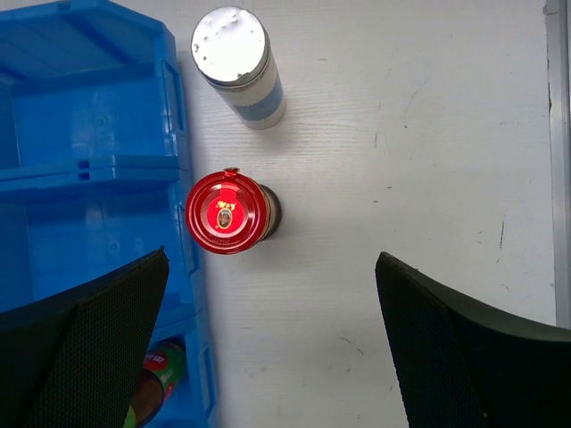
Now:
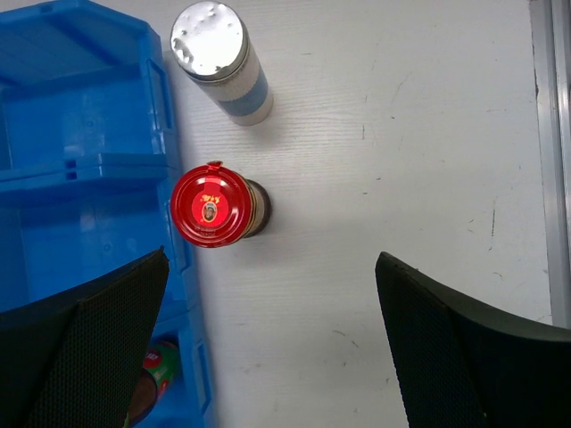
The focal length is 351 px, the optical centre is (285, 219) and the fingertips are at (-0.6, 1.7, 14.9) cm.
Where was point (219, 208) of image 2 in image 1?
[235, 215]
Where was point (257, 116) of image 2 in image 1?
[270, 120]
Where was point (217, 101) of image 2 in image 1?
[232, 105]
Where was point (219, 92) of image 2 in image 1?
[237, 97]
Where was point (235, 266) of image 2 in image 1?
[242, 270]
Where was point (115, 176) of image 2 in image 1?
[128, 177]
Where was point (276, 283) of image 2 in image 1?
[283, 288]
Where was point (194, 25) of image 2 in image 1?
[216, 30]
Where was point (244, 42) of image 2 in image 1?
[265, 49]
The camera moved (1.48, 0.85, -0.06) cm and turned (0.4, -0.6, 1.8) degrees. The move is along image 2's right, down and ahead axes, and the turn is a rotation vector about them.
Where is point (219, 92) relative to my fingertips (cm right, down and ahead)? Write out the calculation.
Same point in image 1: (237, 97)
Lens distortion: small
Without the rotation = (237, 97) rotated by (-0.4, 0.6, -1.8) degrees = (237, 101)
Shift in x = 237 - 219 = 18 px
Pixels from centre = 237 - 285 = -48 px
Depth = (focal length * move right - pixels from centre * move ahead) / shift = (351 * 1.48 - (-48) * (-0.06)) / 18 = (519.48 - 2.88) / 18 = 516.6 / 18 = 28.7 cm
Right of the camera = (x - centre x) * depth / focal length = (219 - 285) * 28.7 / 351 = -5.4 cm
Down from the camera = (y - centre y) * depth / focal length = (92 - 219) * 28.7 / 351 = -10.4 cm
Offset = (right, down, depth) - fingertips = (-5.4, -10.4, 28.7) - (-0.6, 1.7, 14.9) = (-4.8, -12.1, 13.8) cm
Would closing now pinch that exact spot? no
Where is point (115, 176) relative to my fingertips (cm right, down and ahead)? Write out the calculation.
Same point in image 1: (128, 177)
Lens distortion: small
Without the rotation = (128, 177) rotated by (-0.4, 0.6, -1.8) degrees = (131, 185)
Shift in x = 131 - 115 = 16 px
Pixels from centre = 131 - 285 = -154 px
Depth = (focal length * move right - pixels from centre * move ahead) / shift = (351 * 1.48 - (-154) * (-0.06)) / 16 = (519.48 - 9.24) / 16 = 510.24 / 16 = 31.9 cm
Right of the camera ~ -15.6 cm
Down from the camera ~ -4.0 cm
Offset = (right, down, depth) - fingertips = (-15.6, -4.0, 31.9) - (-0.6, 1.7, 14.9) = (-15.0, -5.7, 17.0) cm
Would closing now pinch that exact spot? no
